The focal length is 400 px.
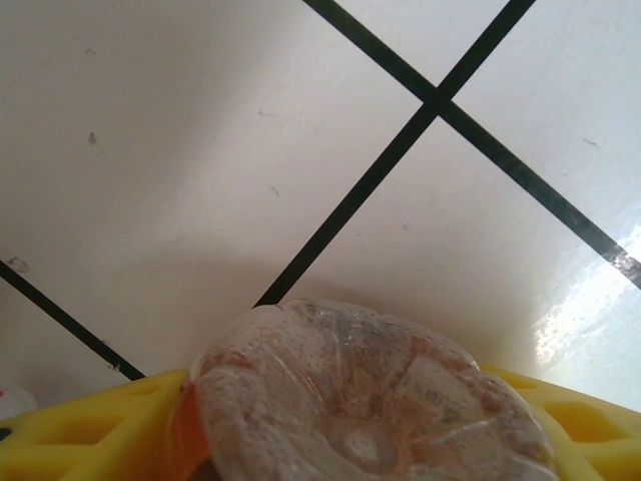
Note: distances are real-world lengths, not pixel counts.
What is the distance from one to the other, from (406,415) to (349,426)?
1.0 cm

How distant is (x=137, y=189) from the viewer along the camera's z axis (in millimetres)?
94

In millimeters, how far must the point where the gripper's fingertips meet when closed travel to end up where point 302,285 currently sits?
25

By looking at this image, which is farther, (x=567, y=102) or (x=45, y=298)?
(x=45, y=298)

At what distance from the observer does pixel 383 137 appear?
0.085 m

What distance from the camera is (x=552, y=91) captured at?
0.260ft

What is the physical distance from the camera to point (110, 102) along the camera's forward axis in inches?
3.58

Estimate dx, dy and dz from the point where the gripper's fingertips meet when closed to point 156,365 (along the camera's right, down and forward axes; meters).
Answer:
(-0.044, -0.002, 0.009)

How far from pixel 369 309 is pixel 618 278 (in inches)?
2.13

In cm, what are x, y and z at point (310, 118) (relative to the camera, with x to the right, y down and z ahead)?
(-0.2, -2.7, 8.6)

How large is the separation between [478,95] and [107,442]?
0.303ft

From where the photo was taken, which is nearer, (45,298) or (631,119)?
(631,119)

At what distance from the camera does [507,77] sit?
80 millimetres

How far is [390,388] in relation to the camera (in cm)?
7.2

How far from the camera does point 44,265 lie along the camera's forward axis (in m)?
0.101

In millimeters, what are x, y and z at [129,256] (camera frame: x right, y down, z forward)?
(-47, 3, 98)

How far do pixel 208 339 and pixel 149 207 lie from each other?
35 millimetres

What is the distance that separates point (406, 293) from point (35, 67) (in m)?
0.101

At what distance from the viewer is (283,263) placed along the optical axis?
0.093 meters

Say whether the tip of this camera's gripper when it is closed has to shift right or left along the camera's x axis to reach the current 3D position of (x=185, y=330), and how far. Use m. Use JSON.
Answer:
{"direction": "left", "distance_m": 0.035}

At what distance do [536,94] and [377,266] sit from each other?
0.158ft

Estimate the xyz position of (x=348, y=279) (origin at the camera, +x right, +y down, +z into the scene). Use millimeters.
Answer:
(7, 8, 92)

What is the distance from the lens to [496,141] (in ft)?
0.271

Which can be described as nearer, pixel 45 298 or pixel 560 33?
pixel 560 33
